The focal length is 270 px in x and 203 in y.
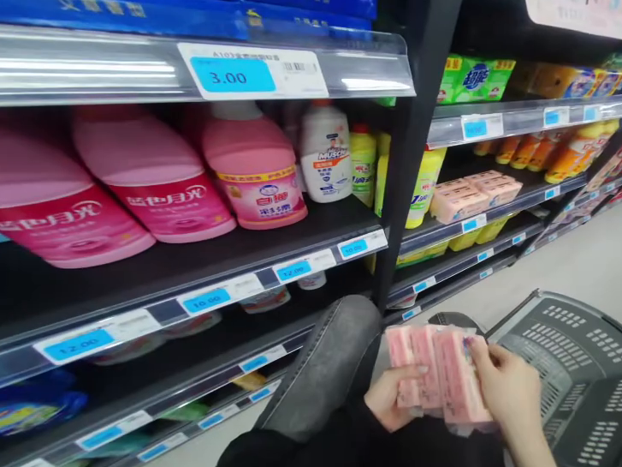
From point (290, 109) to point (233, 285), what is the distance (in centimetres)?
31.5

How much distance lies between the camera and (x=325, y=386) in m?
0.419

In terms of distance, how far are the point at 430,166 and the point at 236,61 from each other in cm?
29.3

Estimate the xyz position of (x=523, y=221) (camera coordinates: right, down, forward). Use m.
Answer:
(0.813, -0.058, 0.881)

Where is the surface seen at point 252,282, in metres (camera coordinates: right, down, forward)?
(-0.067, 0.082, 0.410)

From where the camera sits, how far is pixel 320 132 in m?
0.383

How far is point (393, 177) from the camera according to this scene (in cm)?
34.0

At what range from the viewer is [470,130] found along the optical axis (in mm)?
291

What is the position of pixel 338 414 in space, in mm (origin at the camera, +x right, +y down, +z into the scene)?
(35, 278, 347)

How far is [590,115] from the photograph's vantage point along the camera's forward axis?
13.86 inches

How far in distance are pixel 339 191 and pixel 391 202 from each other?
5.15 inches

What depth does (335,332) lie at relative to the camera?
492 millimetres

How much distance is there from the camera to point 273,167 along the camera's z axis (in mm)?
362

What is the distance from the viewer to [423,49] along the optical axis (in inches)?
7.78

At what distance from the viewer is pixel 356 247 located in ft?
1.423

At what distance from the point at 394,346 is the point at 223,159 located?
0.356m

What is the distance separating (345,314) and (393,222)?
9.87 inches

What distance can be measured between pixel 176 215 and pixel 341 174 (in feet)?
0.738
